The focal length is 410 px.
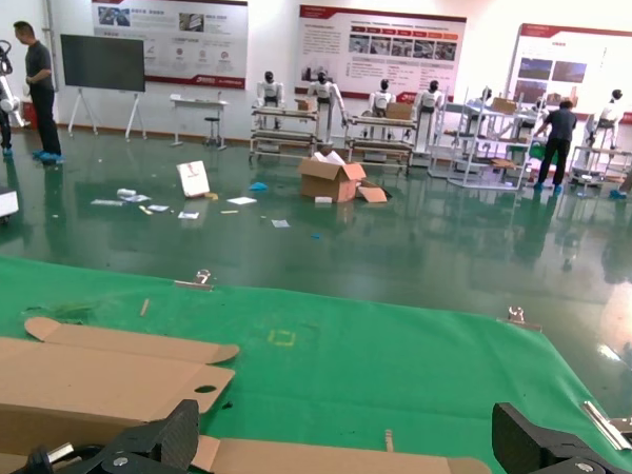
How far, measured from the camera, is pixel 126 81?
5755 millimetres

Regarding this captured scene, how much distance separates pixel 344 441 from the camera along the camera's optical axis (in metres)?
0.446

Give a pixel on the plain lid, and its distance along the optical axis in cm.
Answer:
(330, 470), 40.7 cm

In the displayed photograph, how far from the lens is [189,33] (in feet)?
17.458

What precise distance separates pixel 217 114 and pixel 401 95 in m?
2.491

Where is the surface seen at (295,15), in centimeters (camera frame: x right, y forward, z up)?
(-25.3, 503.7, 272.8)

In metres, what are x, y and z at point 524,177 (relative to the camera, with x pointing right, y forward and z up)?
(2.553, 5.004, 0.732)

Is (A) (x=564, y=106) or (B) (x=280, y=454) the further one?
(A) (x=564, y=106)

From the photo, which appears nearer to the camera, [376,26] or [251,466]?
[251,466]

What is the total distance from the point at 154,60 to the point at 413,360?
6.022m

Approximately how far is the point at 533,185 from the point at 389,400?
17.109 ft

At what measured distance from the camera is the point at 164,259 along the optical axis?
2651mm

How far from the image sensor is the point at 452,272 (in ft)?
8.222

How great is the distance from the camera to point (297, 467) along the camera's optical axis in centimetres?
40.9

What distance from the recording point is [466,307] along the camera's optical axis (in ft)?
6.959

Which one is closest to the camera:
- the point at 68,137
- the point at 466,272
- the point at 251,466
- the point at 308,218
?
the point at 251,466

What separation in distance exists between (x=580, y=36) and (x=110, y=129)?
624.1cm

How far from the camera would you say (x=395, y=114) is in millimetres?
5206
